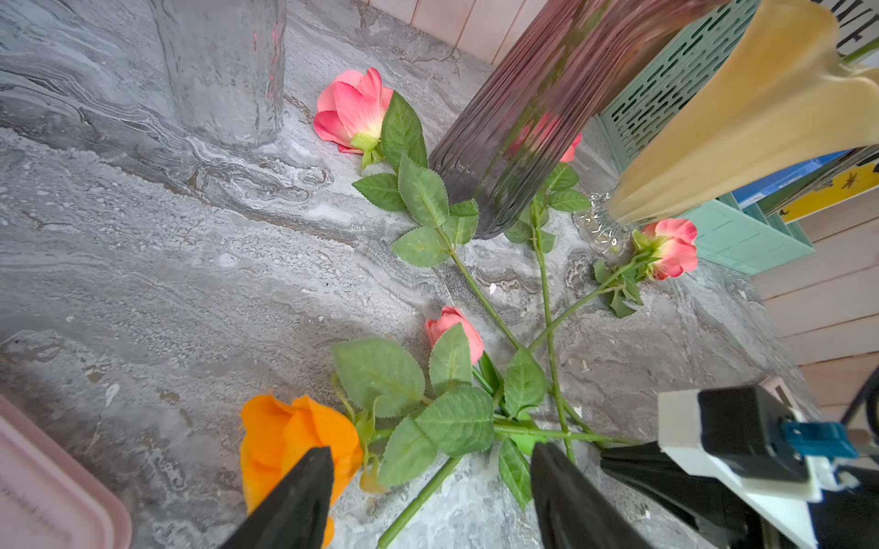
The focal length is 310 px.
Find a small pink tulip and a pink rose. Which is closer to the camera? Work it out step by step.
Small pink tulip: at (355, 99), depth ≈ 25.1 cm
Pink rose: at (453, 315), depth ≈ 22.5 cm
Depths: 22.5 < 25.1
Answer: pink rose
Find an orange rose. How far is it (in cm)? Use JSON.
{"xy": [303, 426], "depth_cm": 13.7}
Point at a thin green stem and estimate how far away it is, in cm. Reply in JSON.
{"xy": [435, 483], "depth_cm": 19.2}
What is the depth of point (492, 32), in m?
0.470
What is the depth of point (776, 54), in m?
0.228
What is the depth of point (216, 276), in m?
0.197
